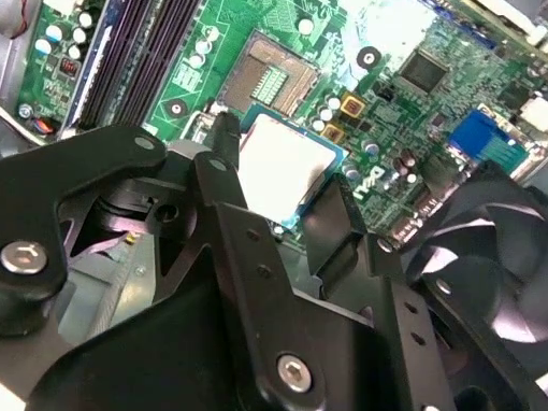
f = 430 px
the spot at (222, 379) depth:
6.4 cm
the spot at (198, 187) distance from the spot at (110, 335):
4.5 cm
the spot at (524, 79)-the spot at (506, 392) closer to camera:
the spot at (506, 392)
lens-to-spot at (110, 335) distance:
6.2 cm
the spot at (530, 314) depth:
16.1 cm
